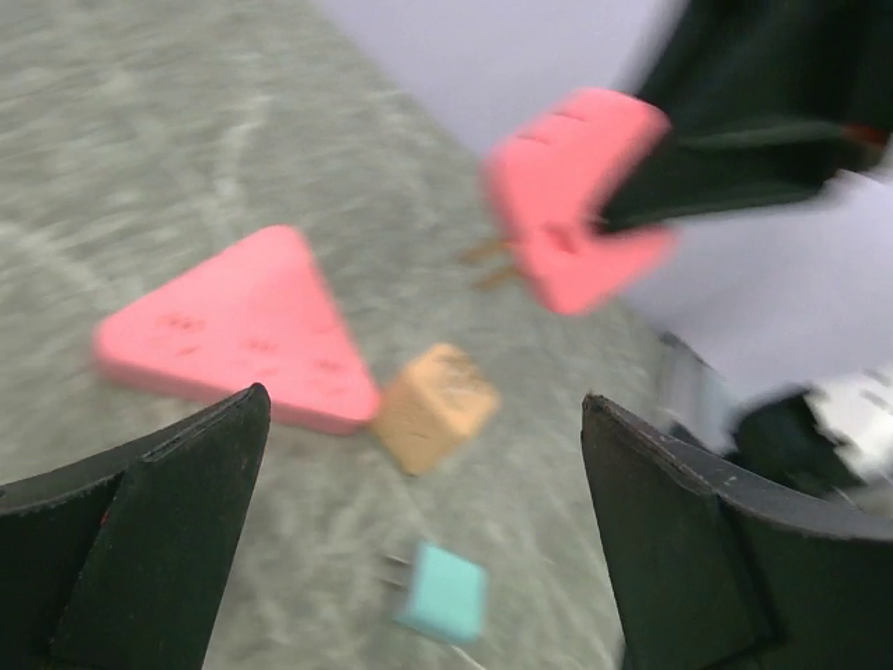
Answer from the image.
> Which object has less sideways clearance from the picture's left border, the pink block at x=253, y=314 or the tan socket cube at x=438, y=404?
The pink block.
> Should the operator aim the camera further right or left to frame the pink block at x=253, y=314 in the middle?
Left.
